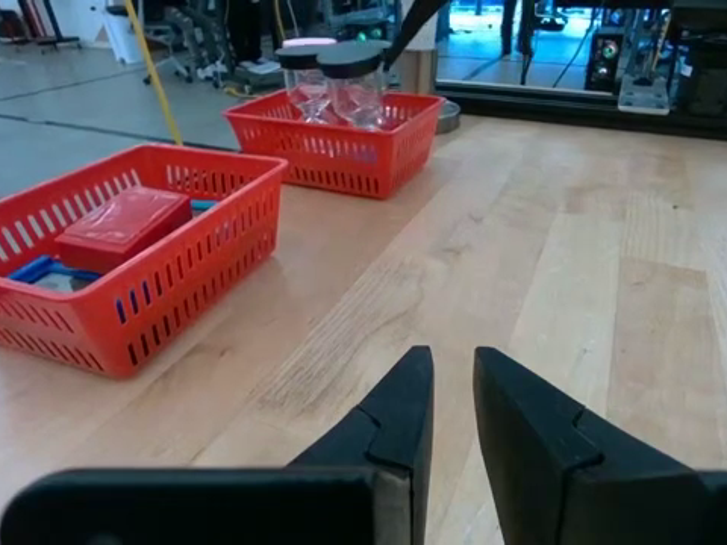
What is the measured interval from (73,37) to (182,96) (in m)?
2.296

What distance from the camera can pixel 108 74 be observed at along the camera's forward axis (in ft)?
15.251

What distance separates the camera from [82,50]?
17.879 ft

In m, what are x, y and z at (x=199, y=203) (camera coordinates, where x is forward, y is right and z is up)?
(0.303, -0.098, 0.041)

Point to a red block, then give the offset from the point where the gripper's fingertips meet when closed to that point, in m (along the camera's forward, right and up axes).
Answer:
(121, 218), offset (0.143, -0.138, 0.047)

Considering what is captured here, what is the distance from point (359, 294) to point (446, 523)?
13.7cm

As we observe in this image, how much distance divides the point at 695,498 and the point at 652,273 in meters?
0.277

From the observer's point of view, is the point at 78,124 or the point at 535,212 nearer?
the point at 535,212

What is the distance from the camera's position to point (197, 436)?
192 millimetres

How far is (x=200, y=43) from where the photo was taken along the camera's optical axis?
4.089 m

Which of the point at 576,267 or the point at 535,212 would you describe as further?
the point at 535,212

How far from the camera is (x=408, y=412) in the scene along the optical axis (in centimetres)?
7.3

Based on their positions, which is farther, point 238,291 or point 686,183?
point 686,183

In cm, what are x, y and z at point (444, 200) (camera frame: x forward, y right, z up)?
(36.8, 6.2, 5.4)

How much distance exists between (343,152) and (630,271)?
0.211 m

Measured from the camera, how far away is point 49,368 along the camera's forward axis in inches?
9.19

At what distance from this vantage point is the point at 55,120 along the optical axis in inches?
142.21

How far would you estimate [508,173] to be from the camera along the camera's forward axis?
41.0 cm
